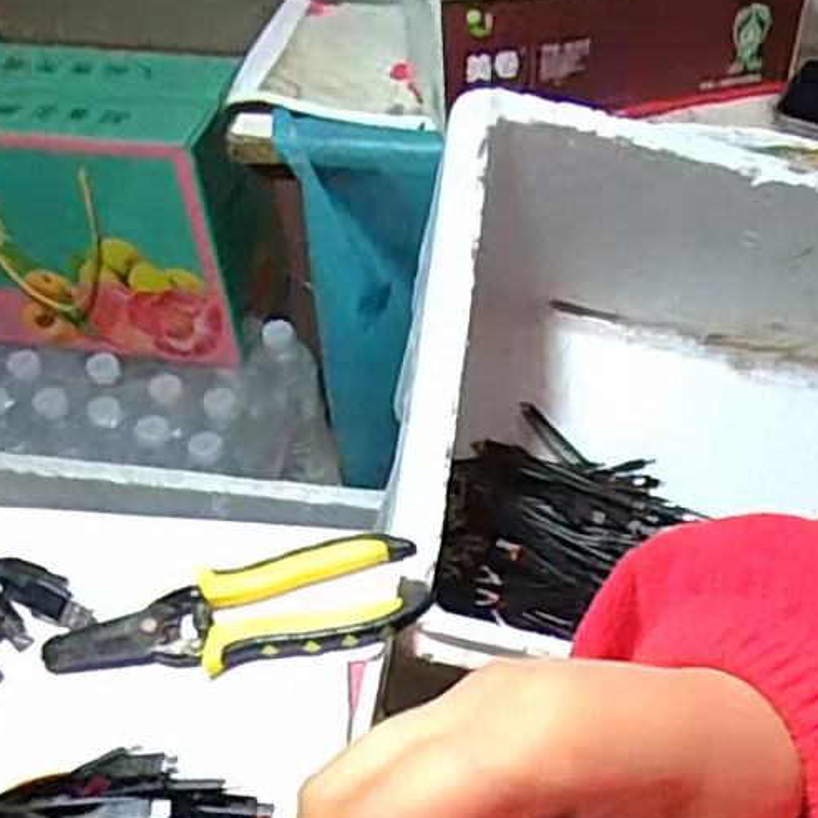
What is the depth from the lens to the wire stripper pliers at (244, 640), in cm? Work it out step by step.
Edge pixels: (45, 668), (425, 582)
True size parallel to the image plane: about 17.9 cm
Size in the image = sqrt((425 - 45)^2 + (668 - 582)^2) = 390 px
Focal length: about 1020 px
Depth = focal length * true size / size in the image = 1020 * 17.9 / 390 = 46.8 cm
